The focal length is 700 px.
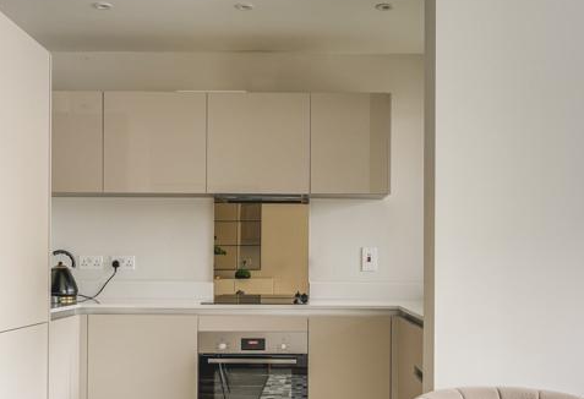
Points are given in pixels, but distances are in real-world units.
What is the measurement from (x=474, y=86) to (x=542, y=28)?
0.35 meters

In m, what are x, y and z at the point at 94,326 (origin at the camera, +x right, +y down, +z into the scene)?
(-1.08, 0.70, 3.80)

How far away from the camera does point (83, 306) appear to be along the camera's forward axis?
12.5ft

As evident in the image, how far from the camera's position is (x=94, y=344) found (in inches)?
149

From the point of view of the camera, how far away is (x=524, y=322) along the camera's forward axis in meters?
2.65

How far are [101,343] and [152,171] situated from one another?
1.05 metres

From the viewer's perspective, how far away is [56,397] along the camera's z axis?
11.1ft

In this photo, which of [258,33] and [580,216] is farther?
[258,33]

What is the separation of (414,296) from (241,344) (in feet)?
4.04

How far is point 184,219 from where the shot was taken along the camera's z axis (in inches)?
176

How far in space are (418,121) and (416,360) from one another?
178cm

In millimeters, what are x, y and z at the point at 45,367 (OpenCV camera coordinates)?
(-1159, 798, 3256)

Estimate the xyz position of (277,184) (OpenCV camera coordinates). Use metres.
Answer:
(-0.08, -0.08, 4.15)

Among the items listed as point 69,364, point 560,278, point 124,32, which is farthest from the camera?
point 124,32

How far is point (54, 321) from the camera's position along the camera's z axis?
135 inches

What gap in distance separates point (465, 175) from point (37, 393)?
212cm

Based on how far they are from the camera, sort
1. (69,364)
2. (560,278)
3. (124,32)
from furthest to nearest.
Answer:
(124,32), (69,364), (560,278)

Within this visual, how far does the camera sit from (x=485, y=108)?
2.73 metres

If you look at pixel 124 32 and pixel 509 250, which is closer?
pixel 509 250

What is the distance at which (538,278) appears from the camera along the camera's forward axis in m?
2.67

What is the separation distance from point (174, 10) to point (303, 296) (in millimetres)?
1803

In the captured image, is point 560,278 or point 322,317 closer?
point 560,278

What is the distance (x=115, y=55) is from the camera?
4.63m
